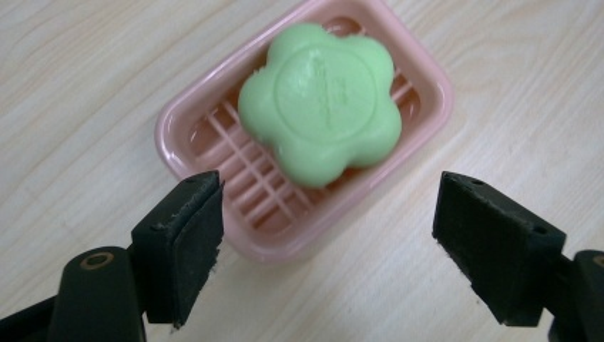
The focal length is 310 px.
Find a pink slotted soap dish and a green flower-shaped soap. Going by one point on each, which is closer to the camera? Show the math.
Pink slotted soap dish: at (200, 124), depth ≈ 14.7 cm
Green flower-shaped soap: at (321, 99), depth ≈ 11.8 cm
Comparison: 11.8 < 14.7
Closer: green flower-shaped soap
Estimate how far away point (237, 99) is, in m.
0.15
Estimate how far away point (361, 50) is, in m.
0.13
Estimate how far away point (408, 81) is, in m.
0.15
